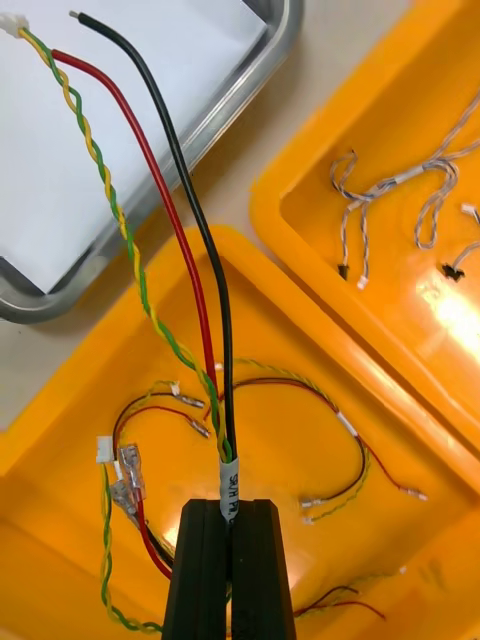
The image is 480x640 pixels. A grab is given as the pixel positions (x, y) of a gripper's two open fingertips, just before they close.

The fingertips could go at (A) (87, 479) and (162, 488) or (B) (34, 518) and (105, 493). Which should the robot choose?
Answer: A

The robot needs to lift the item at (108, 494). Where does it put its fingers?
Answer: [[88, 508], [165, 495]]

